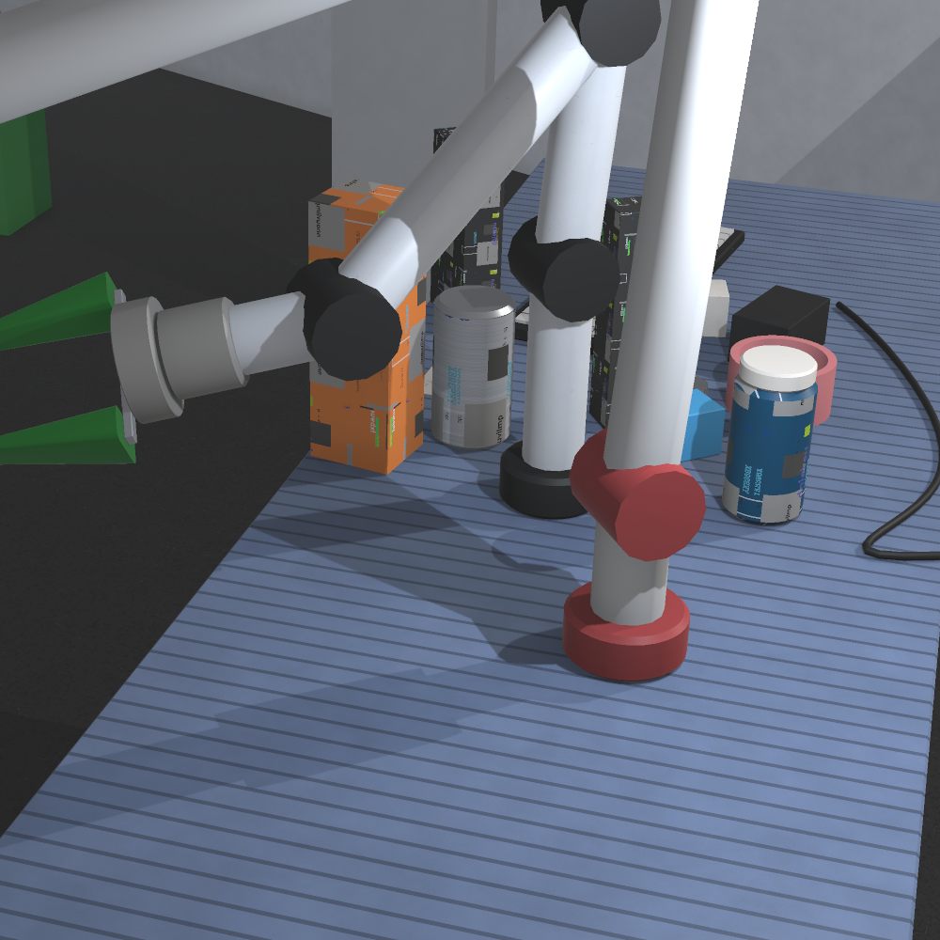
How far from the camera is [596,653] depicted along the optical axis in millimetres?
1205

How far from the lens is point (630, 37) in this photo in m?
1.251

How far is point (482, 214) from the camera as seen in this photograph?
65.98 inches

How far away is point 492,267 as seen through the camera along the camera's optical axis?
5.590ft

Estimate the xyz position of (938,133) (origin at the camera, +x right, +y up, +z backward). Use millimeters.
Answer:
(1080, 774, -4233)

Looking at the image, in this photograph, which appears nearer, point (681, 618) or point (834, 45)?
point (681, 618)

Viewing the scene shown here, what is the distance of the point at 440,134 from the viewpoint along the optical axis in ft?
5.568

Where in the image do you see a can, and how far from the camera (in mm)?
(473, 367), 1469 mm

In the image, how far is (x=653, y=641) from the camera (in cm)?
119.8

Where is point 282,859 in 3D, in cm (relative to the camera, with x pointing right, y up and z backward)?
(-10.6, -22.1, -104.2)

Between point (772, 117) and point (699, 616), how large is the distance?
134.23 inches

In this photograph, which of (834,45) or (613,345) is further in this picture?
(834,45)

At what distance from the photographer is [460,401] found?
1.485 meters

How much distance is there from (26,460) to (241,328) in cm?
16.6

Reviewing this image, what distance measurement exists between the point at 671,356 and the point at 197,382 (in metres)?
0.310

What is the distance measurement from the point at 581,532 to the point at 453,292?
0.771 ft

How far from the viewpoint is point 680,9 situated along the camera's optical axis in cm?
104.4

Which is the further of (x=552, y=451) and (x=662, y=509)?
(x=552, y=451)
